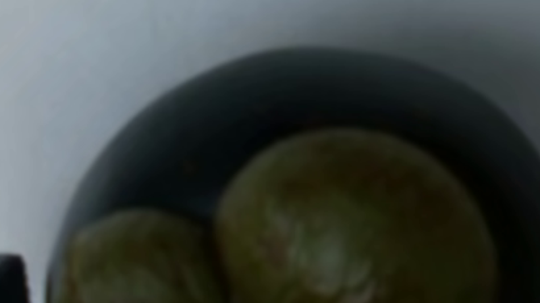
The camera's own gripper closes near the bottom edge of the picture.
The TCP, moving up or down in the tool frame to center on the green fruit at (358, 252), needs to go 34 mm up.
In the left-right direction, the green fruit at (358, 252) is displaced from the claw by 1 mm to the right.
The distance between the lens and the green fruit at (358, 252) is 70 mm.
